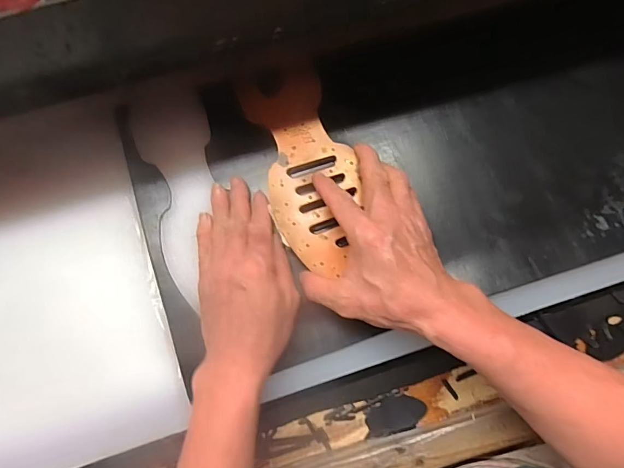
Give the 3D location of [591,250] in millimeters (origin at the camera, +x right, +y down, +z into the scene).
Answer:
(260, 15, 381)

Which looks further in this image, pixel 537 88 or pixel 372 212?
pixel 537 88

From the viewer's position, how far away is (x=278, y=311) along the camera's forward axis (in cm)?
33.3

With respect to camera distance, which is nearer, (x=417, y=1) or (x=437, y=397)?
(x=437, y=397)

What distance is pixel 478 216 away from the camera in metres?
0.395

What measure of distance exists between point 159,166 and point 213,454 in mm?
263

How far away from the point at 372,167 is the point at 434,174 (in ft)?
0.265

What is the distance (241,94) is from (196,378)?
0.265 meters

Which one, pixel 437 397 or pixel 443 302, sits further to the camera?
pixel 437 397

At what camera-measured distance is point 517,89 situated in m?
0.425

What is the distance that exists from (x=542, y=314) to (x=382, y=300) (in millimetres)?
191

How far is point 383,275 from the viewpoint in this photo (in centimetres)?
31.0

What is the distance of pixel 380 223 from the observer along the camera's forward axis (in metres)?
0.321

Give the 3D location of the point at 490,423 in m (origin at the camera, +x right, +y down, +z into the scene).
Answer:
(0.161, 0.171, 0.369)

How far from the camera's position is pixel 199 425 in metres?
0.314

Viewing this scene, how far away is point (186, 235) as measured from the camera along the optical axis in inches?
15.37

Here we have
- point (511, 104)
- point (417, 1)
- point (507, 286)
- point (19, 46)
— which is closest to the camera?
point (19, 46)

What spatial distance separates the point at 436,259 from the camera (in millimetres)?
334

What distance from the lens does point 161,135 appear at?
410 millimetres

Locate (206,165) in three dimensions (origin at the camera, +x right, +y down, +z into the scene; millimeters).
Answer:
(-105, -68, 407)

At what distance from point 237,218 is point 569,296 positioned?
317mm

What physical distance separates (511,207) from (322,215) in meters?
0.186

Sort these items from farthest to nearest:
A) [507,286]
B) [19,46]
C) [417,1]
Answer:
[417,1]
[507,286]
[19,46]
